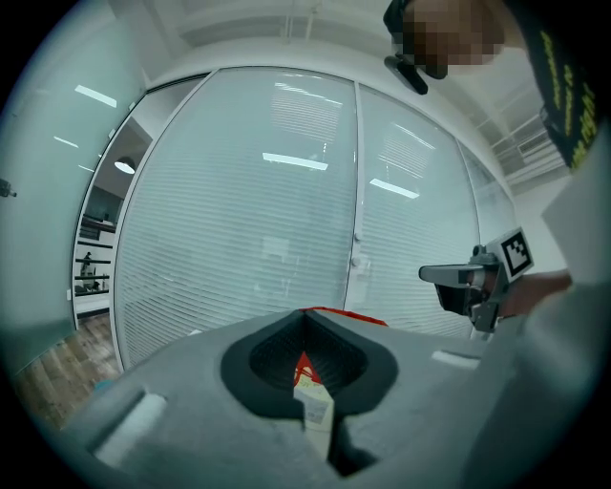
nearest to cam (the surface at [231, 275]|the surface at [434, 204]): surface at [231, 275]
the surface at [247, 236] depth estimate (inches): 19
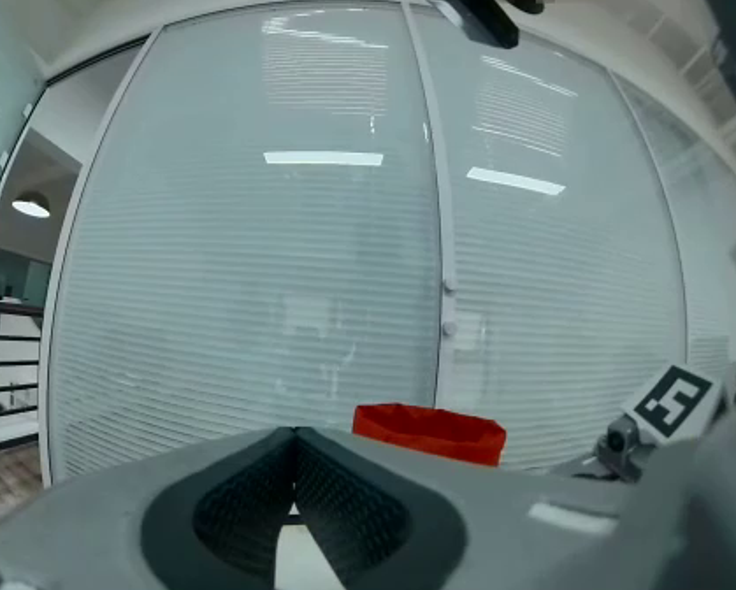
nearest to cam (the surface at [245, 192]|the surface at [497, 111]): surface at [245, 192]
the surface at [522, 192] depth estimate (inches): 27
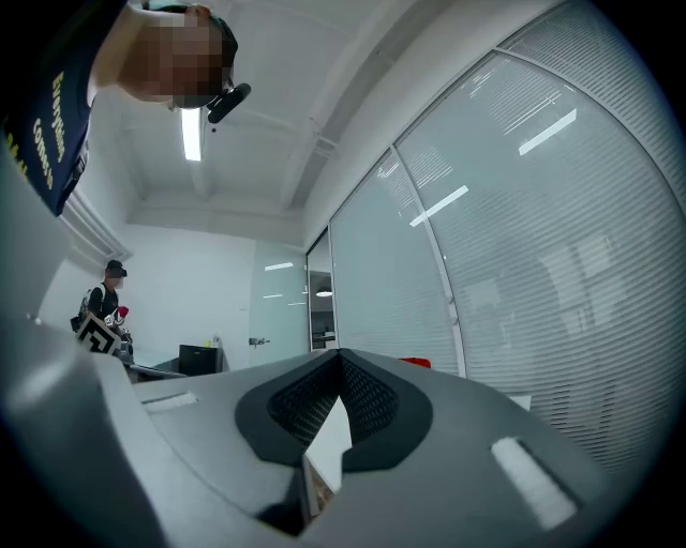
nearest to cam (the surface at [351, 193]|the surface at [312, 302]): surface at [351, 193]
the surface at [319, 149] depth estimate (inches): 72
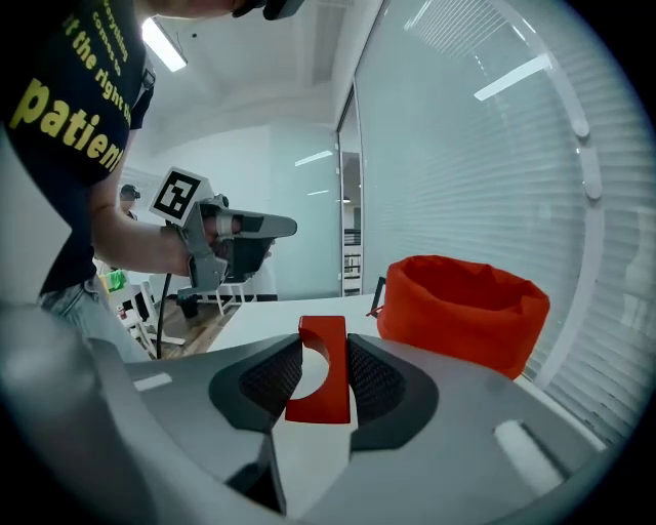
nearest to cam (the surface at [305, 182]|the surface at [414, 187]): surface at [414, 187]
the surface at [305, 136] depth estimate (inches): 63
